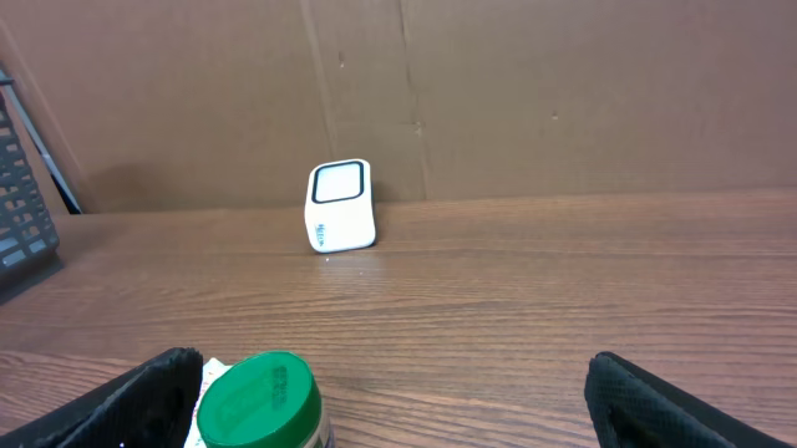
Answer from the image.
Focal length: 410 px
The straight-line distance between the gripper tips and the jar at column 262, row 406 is six inches.
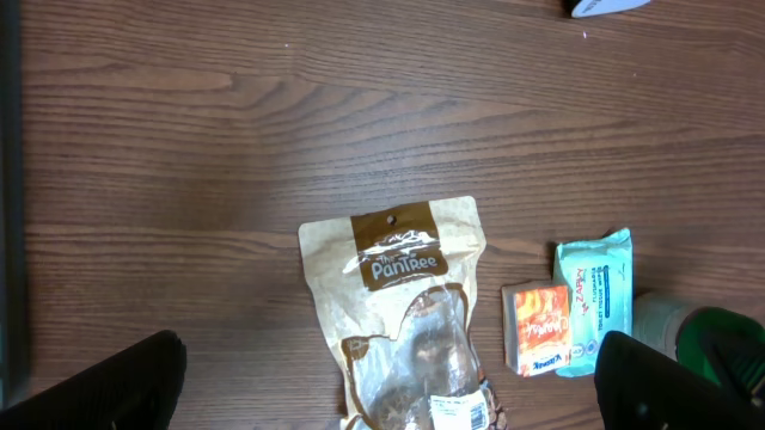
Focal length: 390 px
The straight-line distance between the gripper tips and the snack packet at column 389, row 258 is eight inches.
